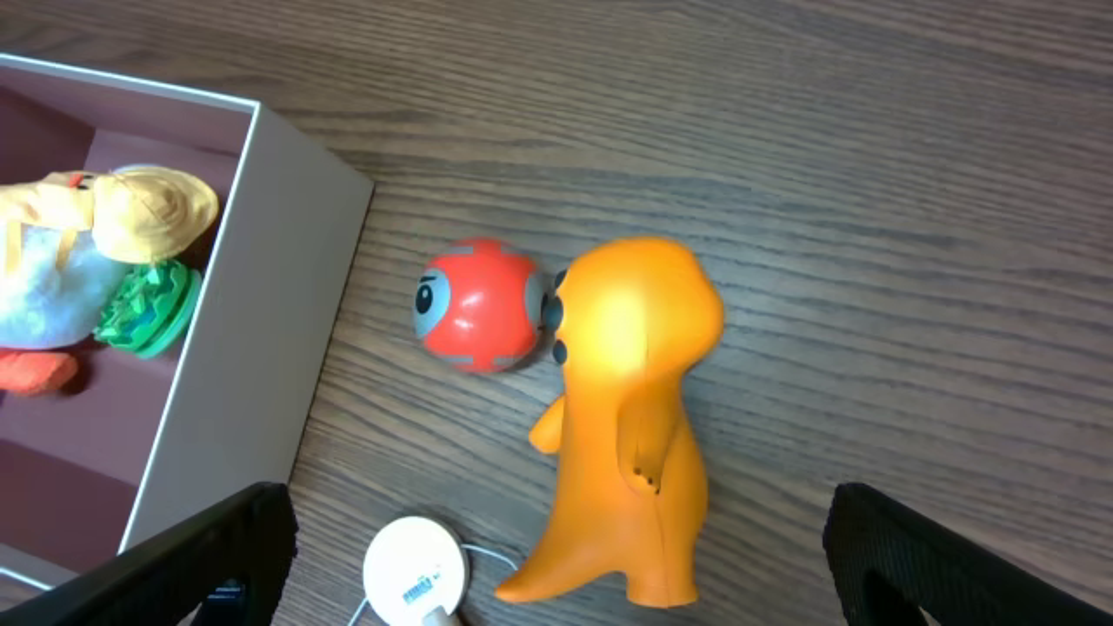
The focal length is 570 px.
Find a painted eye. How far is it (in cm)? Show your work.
Location: (435, 289)
Edge pixels: (423, 337), (439, 269)
Apparent size = sqrt((439 - 423)^2 + (337 - 269)^2) = 70 px
Physical size: about 2.9 cm
Depth = focal length * physical size / apparent size = 570 * 2.9 / 70 = 23.6 cm
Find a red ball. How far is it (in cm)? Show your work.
Location: (480, 289)
Edge pixels: (478, 239), (478, 371)
Apparent size = 371 - 239 = 132 px
Physical size: about 5.5 cm
Depth = focal length * physical size / apparent size = 570 * 5.5 / 132 = 23.8 cm
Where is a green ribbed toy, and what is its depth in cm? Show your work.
Location: (148, 312)
Edge pixels: (129, 349), (173, 261)
Apparent size = sqrt((173 - 129)^2 + (349 - 261)^2) = 98 px
Physical size: about 4.7 cm
Depth = focal length * physical size / apparent size = 570 * 4.7 / 98 = 27.3 cm
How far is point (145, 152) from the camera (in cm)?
32.4
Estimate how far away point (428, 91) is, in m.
0.303
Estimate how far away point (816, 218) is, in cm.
26.1
